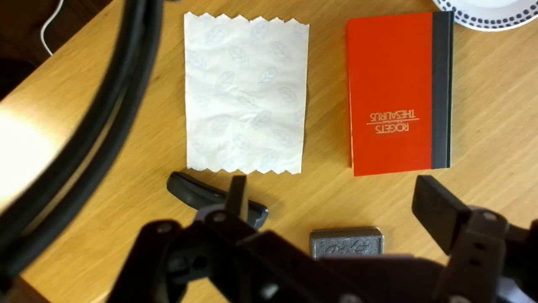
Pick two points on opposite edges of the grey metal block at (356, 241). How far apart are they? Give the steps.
Real size ≈ 13.2 cm
Endpoints: (309, 244), (384, 240)
Size in pixels = sqrt((384 - 309)^2 + (244 - 240)^2) = 75 px
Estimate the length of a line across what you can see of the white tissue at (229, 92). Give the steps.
Real size ≈ 19.5 cm
Endpoints: (185, 91), (306, 96)
Size in pixels = sqrt((306 - 185)^2 + (96 - 91)^2) = 121 px
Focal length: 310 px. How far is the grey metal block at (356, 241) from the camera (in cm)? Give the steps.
Distance = focal length * real size / size in pixels = 310 * 13.2 / 75 = 54.6 cm
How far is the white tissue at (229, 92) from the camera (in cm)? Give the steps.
Distance = focal length * real size / size in pixels = 310 * 19.5 / 121 = 50.0 cm
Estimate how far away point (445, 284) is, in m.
0.074
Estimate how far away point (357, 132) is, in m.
0.475
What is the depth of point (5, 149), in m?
0.489
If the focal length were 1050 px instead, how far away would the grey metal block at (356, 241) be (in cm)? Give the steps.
Distance = focal length * real size / size in pixels = 1050 * 13.2 / 75 = 184.8 cm
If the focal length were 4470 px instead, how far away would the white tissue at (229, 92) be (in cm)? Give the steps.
Distance = focal length * real size / size in pixels = 4470 * 19.5 / 121 = 720.4 cm
